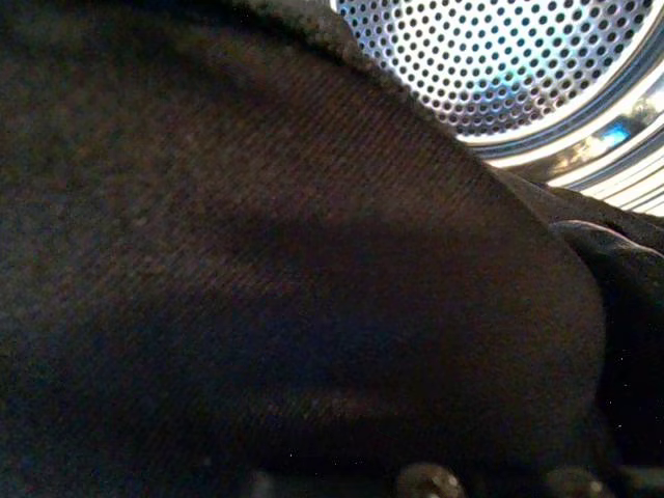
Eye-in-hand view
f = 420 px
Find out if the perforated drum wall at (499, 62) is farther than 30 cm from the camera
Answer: Yes.
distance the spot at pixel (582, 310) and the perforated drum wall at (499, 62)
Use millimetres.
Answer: Approximately 434 mm.
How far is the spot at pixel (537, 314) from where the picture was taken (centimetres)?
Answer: Approximately 6.9 cm.
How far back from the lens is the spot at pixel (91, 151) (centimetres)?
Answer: Approximately 6.0 cm.
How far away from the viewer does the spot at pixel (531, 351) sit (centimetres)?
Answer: Approximately 6.9 cm.
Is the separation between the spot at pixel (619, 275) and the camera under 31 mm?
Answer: No.
